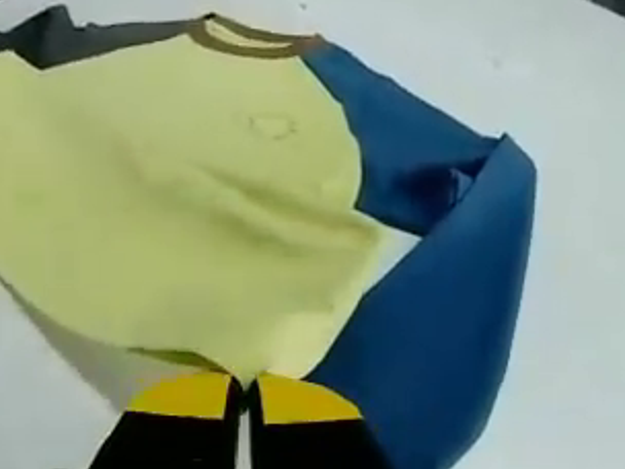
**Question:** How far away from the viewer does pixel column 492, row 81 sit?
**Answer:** ~383 mm

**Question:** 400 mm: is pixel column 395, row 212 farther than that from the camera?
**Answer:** no

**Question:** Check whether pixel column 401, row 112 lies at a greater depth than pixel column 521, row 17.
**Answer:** no

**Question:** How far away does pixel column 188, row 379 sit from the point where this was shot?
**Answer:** ~101 mm

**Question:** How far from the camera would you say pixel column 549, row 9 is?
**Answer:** ~607 mm

